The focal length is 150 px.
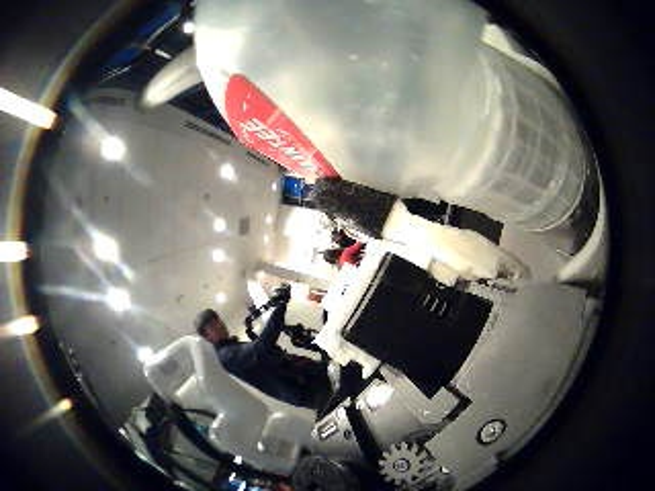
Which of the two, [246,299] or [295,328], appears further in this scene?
[246,299]

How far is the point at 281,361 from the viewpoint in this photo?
75.8cm

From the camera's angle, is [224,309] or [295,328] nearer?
[295,328]

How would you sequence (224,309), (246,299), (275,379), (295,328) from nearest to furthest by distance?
(275,379) < (295,328) < (224,309) < (246,299)

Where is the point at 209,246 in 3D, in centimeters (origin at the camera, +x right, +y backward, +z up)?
(-298.7, -334.6, -9.5)

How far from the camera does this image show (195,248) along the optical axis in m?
2.931

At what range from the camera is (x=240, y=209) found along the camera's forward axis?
4.172m

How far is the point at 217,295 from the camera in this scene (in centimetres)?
375.5

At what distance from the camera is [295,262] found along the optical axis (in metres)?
6.199

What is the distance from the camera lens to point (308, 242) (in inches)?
243.99

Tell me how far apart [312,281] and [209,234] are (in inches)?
138.59

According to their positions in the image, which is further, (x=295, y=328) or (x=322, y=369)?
(x=295, y=328)

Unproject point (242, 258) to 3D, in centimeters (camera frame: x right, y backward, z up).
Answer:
(-275.3, -463.2, -52.1)

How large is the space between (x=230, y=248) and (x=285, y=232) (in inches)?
101.11

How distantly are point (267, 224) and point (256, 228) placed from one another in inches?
23.53

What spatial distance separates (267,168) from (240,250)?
2.924m

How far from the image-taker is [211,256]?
344.4cm

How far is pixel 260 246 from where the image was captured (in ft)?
18.011

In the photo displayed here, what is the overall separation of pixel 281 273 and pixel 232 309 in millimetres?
2113

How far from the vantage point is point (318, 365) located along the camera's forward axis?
80.6 cm

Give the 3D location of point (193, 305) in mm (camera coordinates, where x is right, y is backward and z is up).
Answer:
(-3362, -2924, -1585)

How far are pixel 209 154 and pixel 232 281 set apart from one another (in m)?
3.617

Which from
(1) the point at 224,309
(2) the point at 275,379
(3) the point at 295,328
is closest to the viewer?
(2) the point at 275,379
